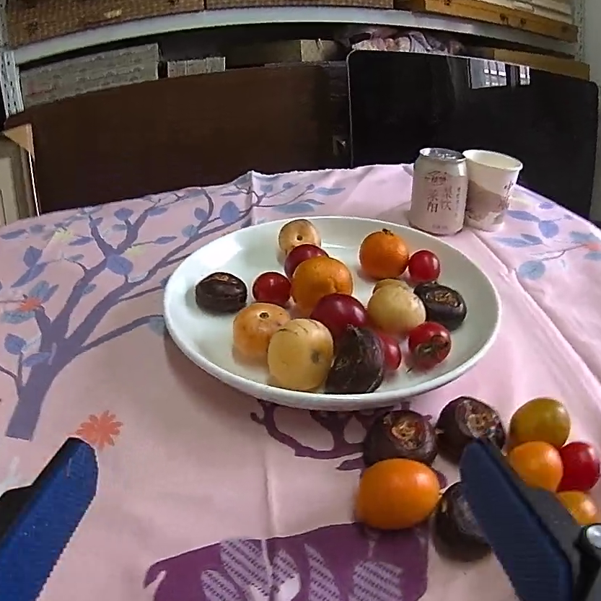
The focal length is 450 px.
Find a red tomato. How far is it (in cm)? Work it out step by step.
Position in the image: (429, 343)
Edges: (429, 322), (429, 369)
Span in the image = 369 - 322 = 47 px
Actual span ~ 3.0 cm
Distance = focal length * actual span / span in the image = 450 * 3.0 / 47 = 28.7 cm
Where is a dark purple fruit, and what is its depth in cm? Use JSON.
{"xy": [397, 435], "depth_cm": 22.5}
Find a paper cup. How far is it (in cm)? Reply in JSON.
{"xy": [493, 171], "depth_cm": 42.9}
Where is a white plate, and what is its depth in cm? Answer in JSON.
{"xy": [245, 252], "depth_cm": 40.9}
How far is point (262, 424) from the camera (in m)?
0.261
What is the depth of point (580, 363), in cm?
28.6
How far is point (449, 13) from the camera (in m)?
0.985
